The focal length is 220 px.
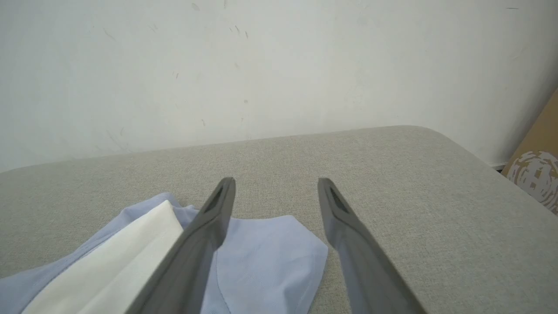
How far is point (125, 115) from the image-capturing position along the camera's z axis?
1.840 feet

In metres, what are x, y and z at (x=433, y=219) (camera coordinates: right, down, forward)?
(0.193, 0.078, 0.260)

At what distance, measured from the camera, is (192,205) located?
0.927ft

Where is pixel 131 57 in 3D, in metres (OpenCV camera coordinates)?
(-0.329, -0.224, 0.474)

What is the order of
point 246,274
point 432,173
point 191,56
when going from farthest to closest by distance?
point 191,56
point 432,173
point 246,274

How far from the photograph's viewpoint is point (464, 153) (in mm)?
378

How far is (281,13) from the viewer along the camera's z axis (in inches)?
17.64

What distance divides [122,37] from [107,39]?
0.033 meters

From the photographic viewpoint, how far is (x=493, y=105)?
2.042 ft

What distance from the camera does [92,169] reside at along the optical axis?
408mm

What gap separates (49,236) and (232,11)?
48.7 cm

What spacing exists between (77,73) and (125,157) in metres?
0.252

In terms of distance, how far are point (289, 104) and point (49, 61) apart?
57.2cm

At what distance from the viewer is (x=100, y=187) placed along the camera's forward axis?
0.351 meters

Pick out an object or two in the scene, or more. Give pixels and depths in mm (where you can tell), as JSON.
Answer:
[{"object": "cardboard box", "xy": [536, 170]}, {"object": "garment", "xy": [270, 261], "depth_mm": 219}]

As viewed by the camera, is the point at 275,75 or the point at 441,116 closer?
the point at 275,75

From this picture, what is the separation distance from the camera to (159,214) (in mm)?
210

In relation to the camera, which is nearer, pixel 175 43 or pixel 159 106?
pixel 175 43
